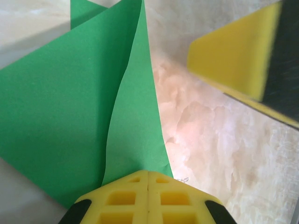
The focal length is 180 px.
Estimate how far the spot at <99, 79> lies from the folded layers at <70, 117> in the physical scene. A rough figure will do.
I'd say 21 mm.
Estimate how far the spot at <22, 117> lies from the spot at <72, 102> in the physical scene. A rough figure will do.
I'd say 18 mm.
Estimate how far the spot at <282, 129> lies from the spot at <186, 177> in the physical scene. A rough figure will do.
I'd say 228 mm.
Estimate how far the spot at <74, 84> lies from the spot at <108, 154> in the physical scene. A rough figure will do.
I'd say 35 mm.
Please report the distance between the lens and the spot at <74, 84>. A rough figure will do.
Depth: 75 mm.
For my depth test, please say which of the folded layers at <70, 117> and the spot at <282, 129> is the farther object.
Farther: the spot at <282, 129>
